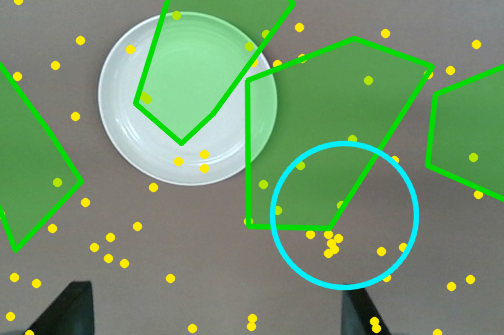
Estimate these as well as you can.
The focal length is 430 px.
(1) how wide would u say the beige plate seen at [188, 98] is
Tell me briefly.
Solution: Something like 20.0 cm.
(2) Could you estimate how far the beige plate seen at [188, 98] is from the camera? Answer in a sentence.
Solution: I'd estimate 49.3 cm.
